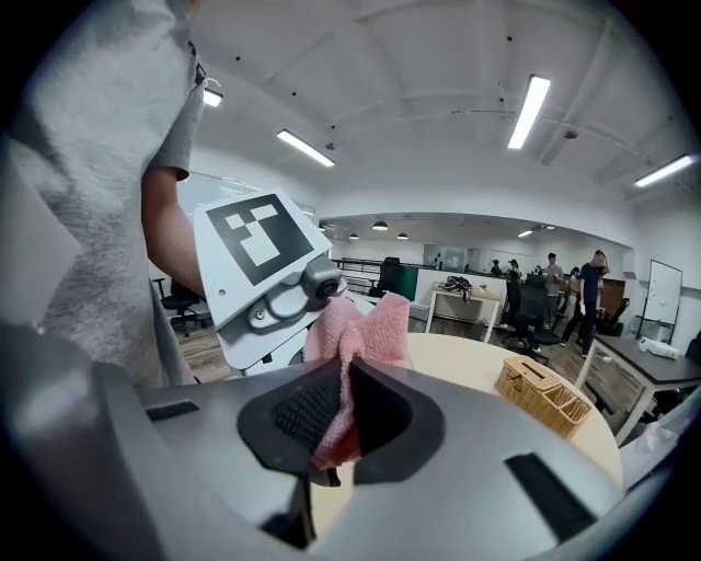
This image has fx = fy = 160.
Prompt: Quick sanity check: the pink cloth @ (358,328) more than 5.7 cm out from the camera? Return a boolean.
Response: True

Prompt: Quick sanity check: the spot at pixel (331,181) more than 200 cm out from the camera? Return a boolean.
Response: True

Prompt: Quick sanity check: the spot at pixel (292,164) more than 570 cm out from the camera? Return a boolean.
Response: False

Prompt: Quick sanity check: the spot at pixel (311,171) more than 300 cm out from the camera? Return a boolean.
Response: True

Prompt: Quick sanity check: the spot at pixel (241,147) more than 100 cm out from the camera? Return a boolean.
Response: True

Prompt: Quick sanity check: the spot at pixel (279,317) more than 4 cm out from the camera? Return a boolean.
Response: True

